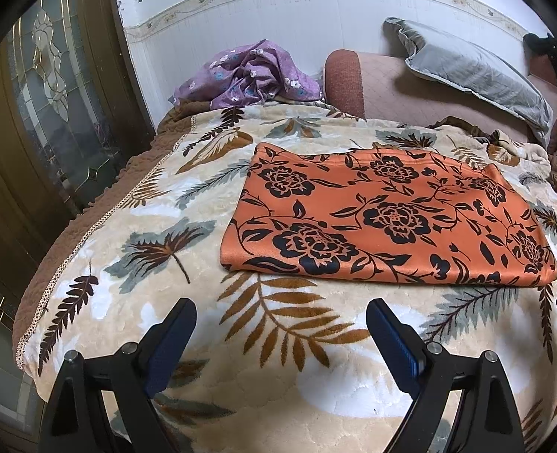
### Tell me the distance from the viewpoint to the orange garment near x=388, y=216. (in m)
0.227 metres

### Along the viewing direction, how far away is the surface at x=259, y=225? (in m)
0.222 metres

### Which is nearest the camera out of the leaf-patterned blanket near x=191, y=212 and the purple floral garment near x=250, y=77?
the leaf-patterned blanket

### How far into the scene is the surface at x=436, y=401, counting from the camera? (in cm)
4.0 centimetres

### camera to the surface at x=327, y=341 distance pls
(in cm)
16.6 centimetres

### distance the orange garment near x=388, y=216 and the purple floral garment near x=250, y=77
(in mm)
516 millimetres

